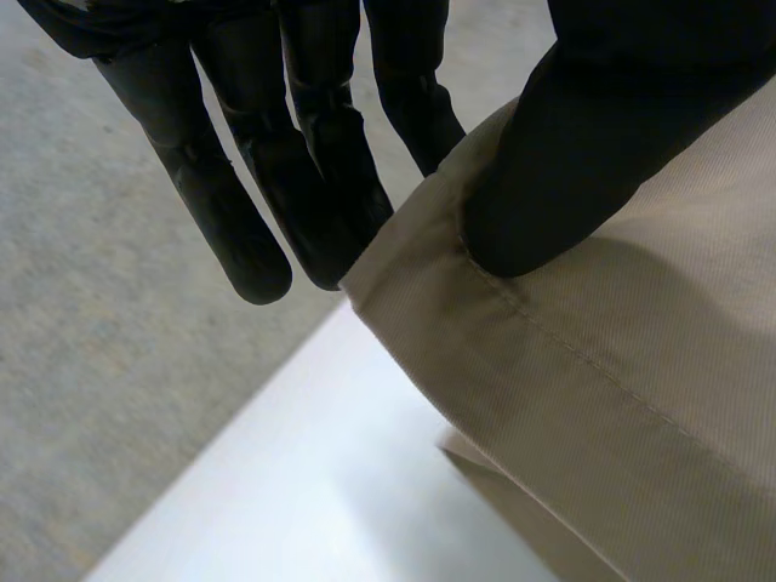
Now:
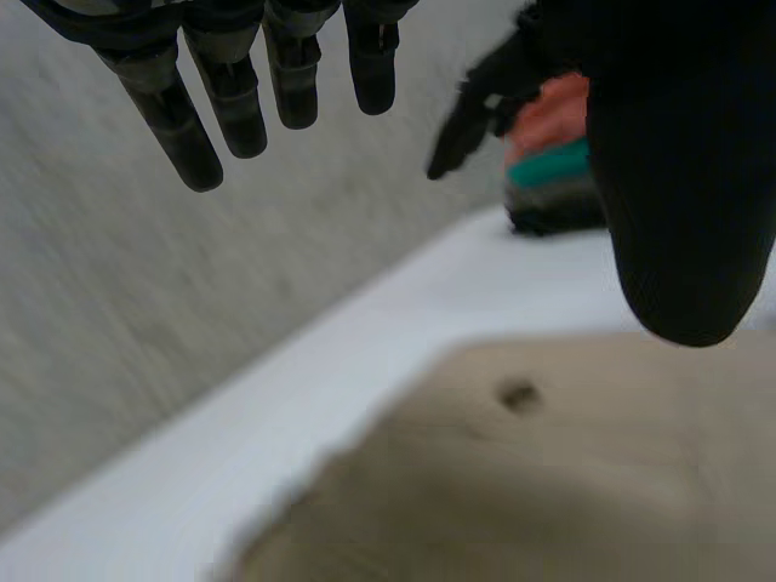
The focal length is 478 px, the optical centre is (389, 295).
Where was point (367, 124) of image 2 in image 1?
out of view
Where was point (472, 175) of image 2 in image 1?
out of view
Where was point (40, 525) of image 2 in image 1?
[307, 353]
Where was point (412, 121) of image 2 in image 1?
out of view
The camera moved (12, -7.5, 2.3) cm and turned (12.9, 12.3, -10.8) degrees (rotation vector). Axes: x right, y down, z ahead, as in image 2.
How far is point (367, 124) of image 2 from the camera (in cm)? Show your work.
Match in image 1: out of view, so can't triangulate
Estimated depth ≈ 79.8 cm
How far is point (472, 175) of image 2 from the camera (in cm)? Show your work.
Match in image 1: out of view, so can't triangulate
Estimated depth ≈ 95.8 cm
